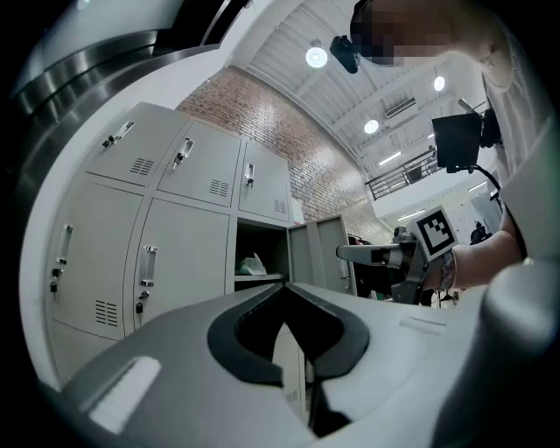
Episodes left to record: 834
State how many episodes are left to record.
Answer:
834 episodes
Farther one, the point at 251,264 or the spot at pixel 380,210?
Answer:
The spot at pixel 380,210
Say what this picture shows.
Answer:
A fisheye view past a gripper's dark jaws shows a bank of grey metal lockers with one door open, beside a person whose face is blurred and a second gripper device with a black-and-white square marker.
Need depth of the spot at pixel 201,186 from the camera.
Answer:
42.0 centimetres
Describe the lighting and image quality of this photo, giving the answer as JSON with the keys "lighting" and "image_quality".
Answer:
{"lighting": "bright indoor ceiling lights", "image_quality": "wide-angle fisheye distortion with dark corners"}
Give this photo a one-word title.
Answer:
Lockers
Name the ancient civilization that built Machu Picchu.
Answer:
Machu Picchu was built by the Inca civilization.
